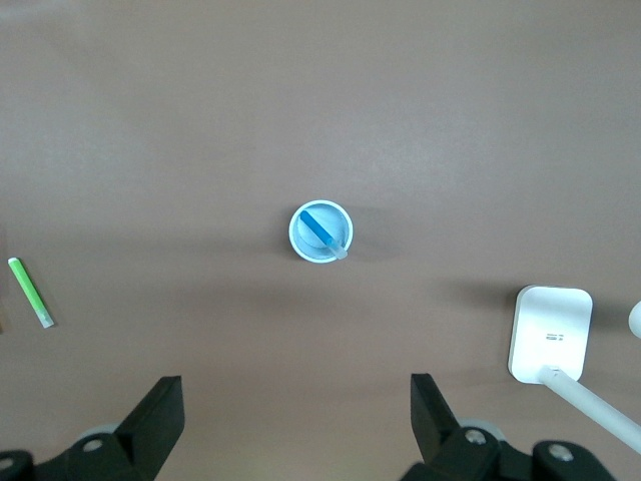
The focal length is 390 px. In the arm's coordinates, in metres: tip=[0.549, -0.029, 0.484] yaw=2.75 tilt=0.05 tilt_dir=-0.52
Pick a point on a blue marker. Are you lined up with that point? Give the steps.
Blue marker: at (322, 230)
Going straight down, the gripper lands at: (326, 250)
Error right in the image ≈ -0.008 m
Error up in the image ≈ 0.029 m
Image right, in the arm's axes = (cos(yaw), sin(yaw)) = (cos(2.75), sin(2.75)) = (-0.924, 0.382)
Image up, in the arm's axes = (-sin(yaw), cos(yaw)) = (-0.382, -0.924)
Move = error right × image right + error up × image up = -0.008 × (-0.924, 0.382) + 0.029 × (-0.382, -0.924) = (-0.004, -0.030) m
Goal = tip + move = (0.549, -0.029) + (-0.004, -0.030) = (0.545, -0.059) m
Distance to move = √((-0.004)² + (-0.030)²) = 0.030 m
Lined up (within 0.02 m)? 0.030 ≥ 0.02, so no
